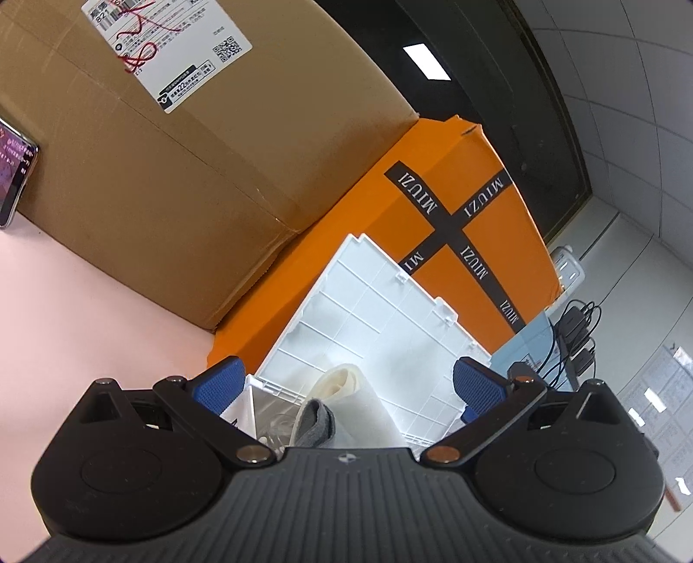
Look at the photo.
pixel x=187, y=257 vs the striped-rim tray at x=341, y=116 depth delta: Striped-rim tray not visible.
pixel of the white storage box: x=373, y=329
pixel x=352, y=140 z-depth: 24 cm.
nearer to lens (pixel x=372, y=47 / pixel x=385, y=124): Pixel x=385, y=124.
